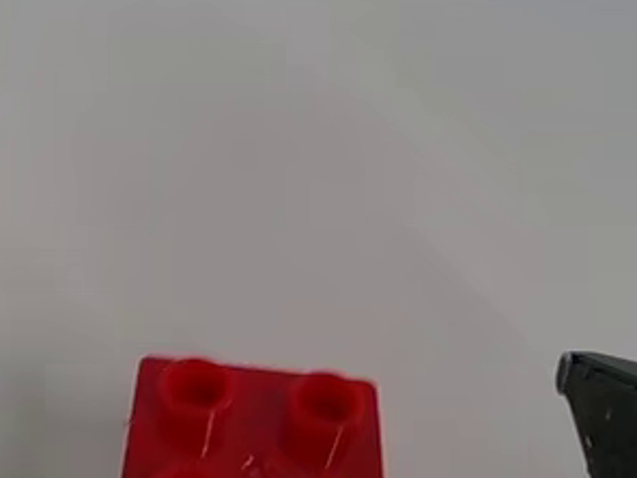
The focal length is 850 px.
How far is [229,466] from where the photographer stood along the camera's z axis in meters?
0.10

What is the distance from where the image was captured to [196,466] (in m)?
0.10

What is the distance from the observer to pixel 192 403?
0.348 ft

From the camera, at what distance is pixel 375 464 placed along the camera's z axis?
104mm
